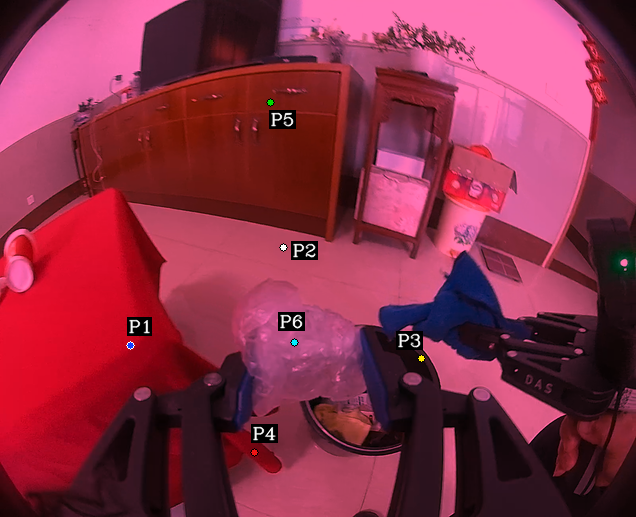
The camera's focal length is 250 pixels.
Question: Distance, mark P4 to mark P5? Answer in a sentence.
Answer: Taking depth into account, mark P4 and mark P5 are 42.1 inches apart.

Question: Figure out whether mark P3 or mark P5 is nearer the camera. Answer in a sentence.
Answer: Of mark P5 and mark P3, the one in front from the camera's view is mark P3.

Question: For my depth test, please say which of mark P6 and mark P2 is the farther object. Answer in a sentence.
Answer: Between mark P6 and mark P2, the more distant from the lens is mark P2.

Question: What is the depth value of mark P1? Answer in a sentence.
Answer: Along the camera's viewing axis, mark P1 is 5.4 inches out.

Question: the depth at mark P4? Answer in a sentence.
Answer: Looking through the camera, mark P4 is about 11.1 inches away.

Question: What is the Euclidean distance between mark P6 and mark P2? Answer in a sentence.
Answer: The distance of mark P6 from mark P2 is about 37.4 inches.

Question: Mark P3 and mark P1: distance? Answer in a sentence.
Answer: The straight-line distance between mark P3 and mark P1 is 16.8 inches.

